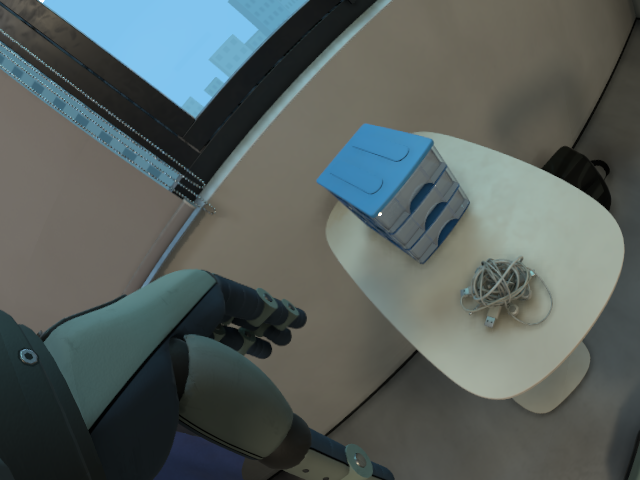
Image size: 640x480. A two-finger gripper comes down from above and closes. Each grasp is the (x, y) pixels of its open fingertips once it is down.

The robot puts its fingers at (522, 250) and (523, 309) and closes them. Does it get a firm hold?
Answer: Yes

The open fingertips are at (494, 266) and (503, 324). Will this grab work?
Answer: Yes

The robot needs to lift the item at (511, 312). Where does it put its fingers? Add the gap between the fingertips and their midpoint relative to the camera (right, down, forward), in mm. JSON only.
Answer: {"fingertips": [[474, 272], [521, 304]], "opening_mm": 81, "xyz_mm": [216, 58, 360]}

